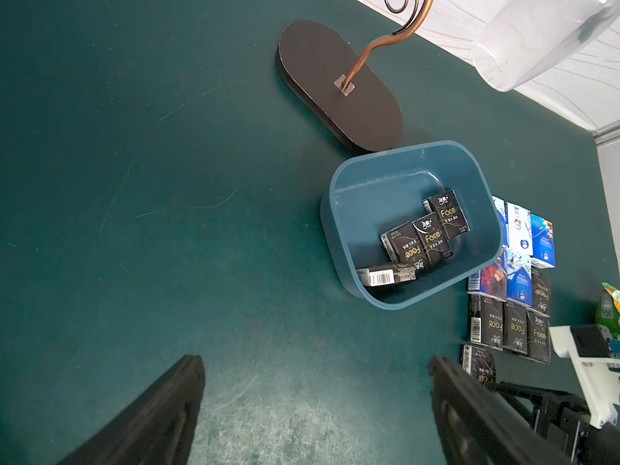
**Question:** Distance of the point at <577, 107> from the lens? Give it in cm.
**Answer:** It's roughly 55.4 centimetres from the lens.

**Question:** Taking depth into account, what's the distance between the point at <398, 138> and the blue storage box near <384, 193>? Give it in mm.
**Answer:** Best guess: 82 millimetres.

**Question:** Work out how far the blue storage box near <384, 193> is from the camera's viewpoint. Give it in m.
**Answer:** The depth is 0.371 metres.

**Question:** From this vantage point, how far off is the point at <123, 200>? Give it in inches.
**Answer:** 10.7 inches.

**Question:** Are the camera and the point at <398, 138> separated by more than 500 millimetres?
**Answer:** no

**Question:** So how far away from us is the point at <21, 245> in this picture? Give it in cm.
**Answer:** The point at <21, 245> sits about 24.2 centimetres away.

